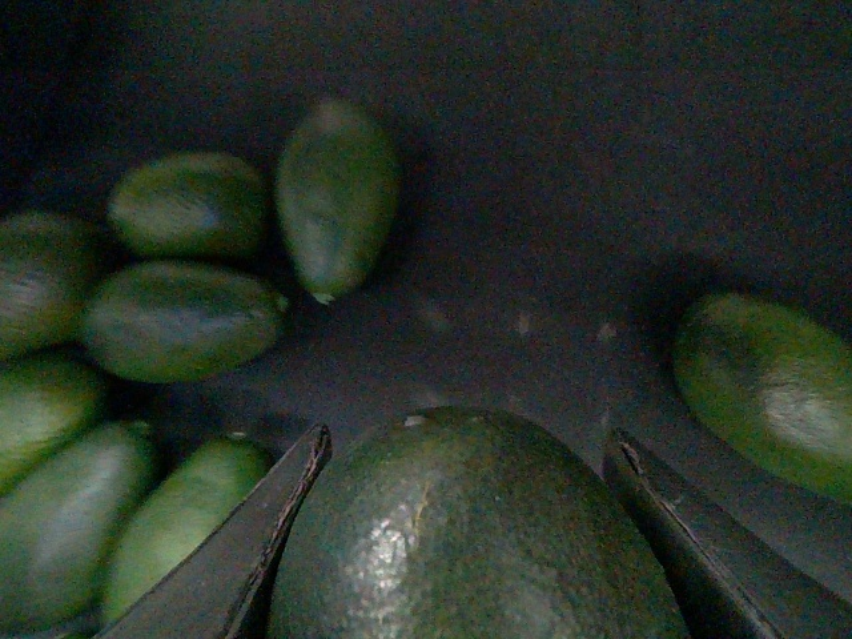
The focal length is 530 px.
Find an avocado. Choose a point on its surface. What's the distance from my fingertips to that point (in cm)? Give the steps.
Where the fingertips would meet: at (467, 444), depth ≈ 10.0 cm
Avocado: at (457, 522), depth ≈ 6.2 cm
Forward = object depth - fingertip depth = 6.2 - 10.0 = -3.8 cm
Right of the fingertips ≈ -0.4 cm
Down from the fingertips ≈ 0.1 cm
Distance = sqrt(forward^2 + right^2 + down^2) = sqrt((-3.8)^2 + (-0.4)^2 + 0.1^2) = 3.8 cm
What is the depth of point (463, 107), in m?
0.29
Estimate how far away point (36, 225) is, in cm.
25.5
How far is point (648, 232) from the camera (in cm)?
26.2
